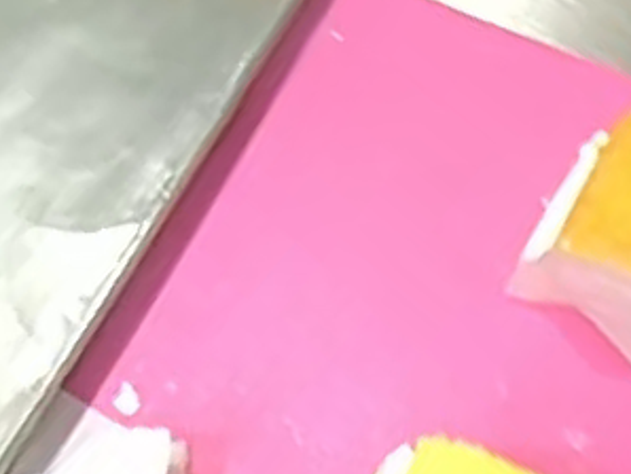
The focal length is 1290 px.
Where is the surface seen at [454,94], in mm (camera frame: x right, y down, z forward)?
(79, -81, 729)

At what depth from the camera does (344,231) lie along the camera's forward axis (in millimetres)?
699

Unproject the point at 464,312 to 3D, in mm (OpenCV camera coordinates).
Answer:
(78, 39, 673)

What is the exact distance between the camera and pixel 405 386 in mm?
667

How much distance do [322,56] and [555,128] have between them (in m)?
0.142

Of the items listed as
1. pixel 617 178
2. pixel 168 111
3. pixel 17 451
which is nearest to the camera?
pixel 617 178

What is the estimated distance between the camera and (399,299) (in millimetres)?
682

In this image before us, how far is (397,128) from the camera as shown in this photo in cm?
72.3

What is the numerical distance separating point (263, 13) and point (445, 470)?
1.038ft

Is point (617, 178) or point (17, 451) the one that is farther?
point (17, 451)

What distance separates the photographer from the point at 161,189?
2.373 ft

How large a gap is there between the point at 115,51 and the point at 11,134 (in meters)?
0.078

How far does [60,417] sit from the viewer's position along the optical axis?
2.250 feet

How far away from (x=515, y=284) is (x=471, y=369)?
50 millimetres

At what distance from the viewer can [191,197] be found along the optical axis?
2.349 ft

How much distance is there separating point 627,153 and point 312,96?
0.197 metres

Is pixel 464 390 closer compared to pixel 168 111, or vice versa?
pixel 464 390

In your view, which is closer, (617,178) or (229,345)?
(617,178)

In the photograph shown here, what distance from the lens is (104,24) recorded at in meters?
0.781

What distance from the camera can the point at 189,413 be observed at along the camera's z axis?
2.219 feet

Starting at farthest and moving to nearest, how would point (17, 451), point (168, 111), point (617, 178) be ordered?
point (168, 111) > point (17, 451) > point (617, 178)

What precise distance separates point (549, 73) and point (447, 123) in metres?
0.065

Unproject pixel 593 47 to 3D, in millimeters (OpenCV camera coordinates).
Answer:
(160, -109, 733)
